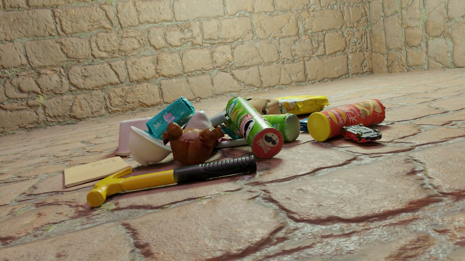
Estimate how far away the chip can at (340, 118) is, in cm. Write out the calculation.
Edge pixels: (307, 129), (385, 111)
Physical size across the view ≈ 19.9 cm
Size in the image = √((385 − 307)² + (129 − 111)²) = 80 px
Focal length ≈ 330 px
Distance from the camera = focal length × physical size ÷ size in the image = 330 × 19.9 ÷ 80 = 82.1 cm
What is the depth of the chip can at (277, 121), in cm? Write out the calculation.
Edge pixels: (225, 129), (300, 129)
Physical size across the view ≈ 20.4 cm
Size in the image = 300 − 225 = 75 px
Distance from the camera = focal length × physical size ÷ size in the image = 330 × 20.4 ÷ 75 = 89.8 cm
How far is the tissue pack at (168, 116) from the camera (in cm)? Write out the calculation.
Edge pixels: (149, 134), (191, 104)
Physical size across the view ≈ 13.2 cm
Size in the image = √((191 − 149)² + (134 − 104)²) = 52 px
Distance from the camera = focal length × physical size ÷ size in the image = 330 × 13.2 ÷ 52 = 83.8 cm
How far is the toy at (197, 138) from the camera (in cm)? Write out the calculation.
Edge pixels: (173, 158), (210, 121)
Physical size across the view ≈ 12.6 cm
Size in the image = √((210 − 173)² + (158 − 121)²) = 52 px
Distance from the camera = focal length × physical size ÷ size in the image = 330 × 12.6 ÷ 52 = 80.0 cm
